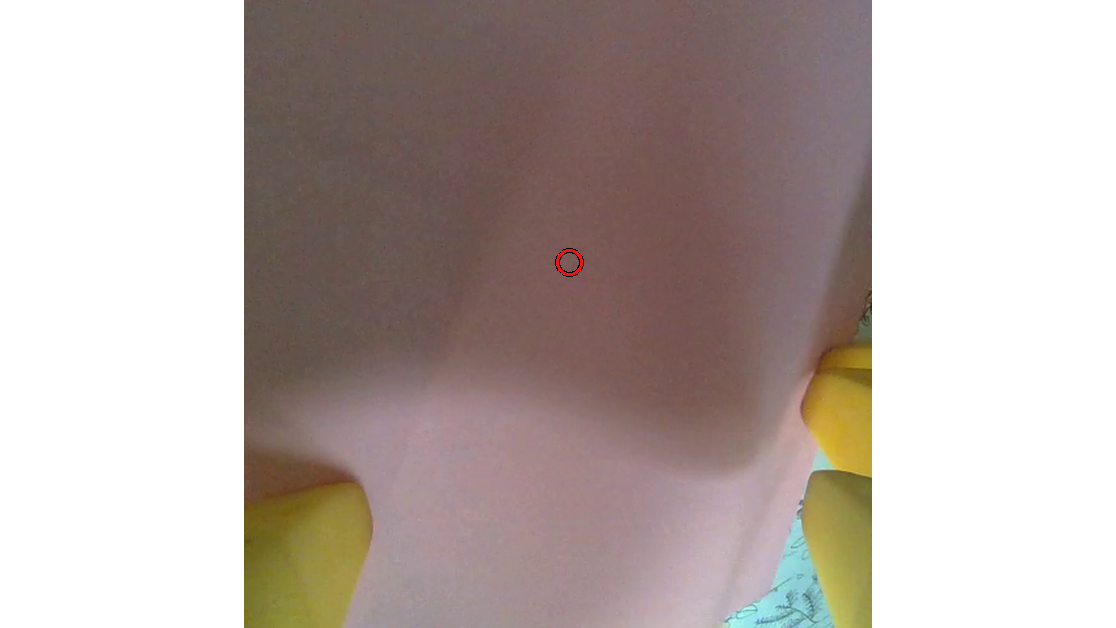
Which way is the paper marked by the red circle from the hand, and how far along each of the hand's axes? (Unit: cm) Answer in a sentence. Relative to the jaws and in their own frame, the paper marked by the red circle is 0.3 cm left, 3.9 cm up and 2.1 cm forward.
